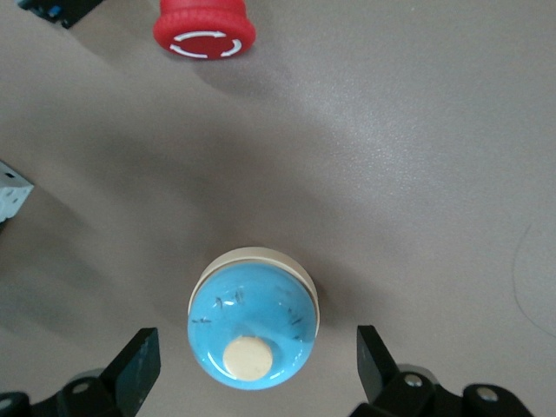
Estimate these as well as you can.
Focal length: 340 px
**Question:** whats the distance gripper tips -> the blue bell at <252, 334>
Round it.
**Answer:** Roughly 3 centimetres.

